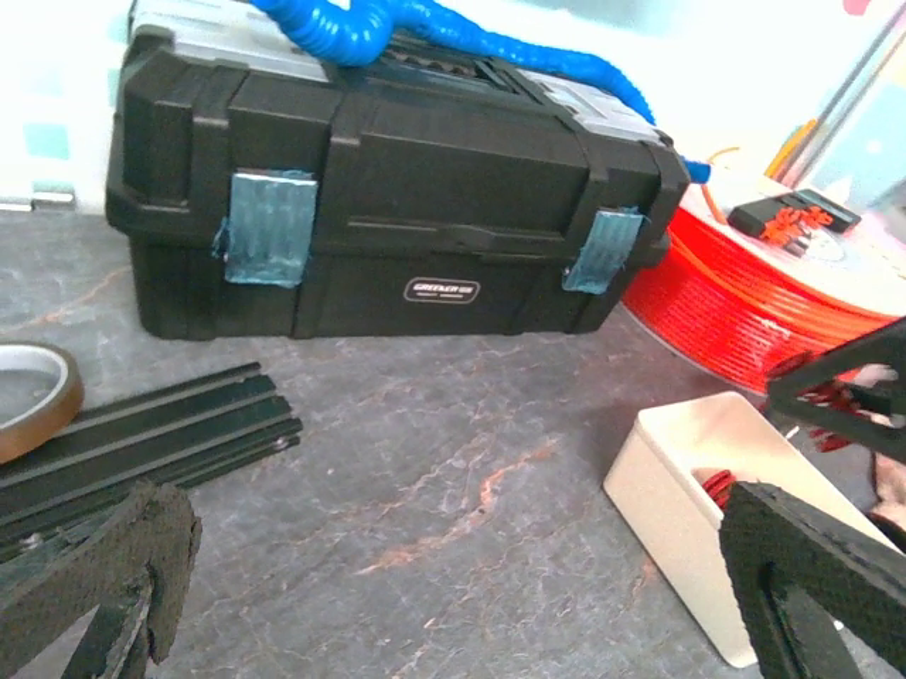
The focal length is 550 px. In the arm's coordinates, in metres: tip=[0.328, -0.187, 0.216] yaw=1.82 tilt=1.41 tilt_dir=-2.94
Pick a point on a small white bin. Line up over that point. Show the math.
Small white bin: at (718, 432)
Going straight down, the gripper lands: below the image
Error right in the image ≈ 0.232 m
Error up in the image ≈ 0.234 m
Image right, in the arm's axes = (cos(yaw), sin(yaw)) = (cos(1.82), sin(1.82)) = (-0.247, 0.969)
Image up, in the arm's axes = (-sin(yaw), cos(yaw)) = (-0.969, -0.247)
Move = error right * image right + error up * image up = 0.232 * (-0.247, 0.969) + 0.234 * (-0.969, -0.247) = (-0.284, 0.167) m
New position = tip + move = (0.328, -0.187) + (-0.284, 0.167) = (0.044, -0.020) m
Length of the move = sqrt((-0.284)^2 + 0.167^2) = 0.329 m
Lined up before moving (within 0.02 m)? 0.329 >= 0.02, so no
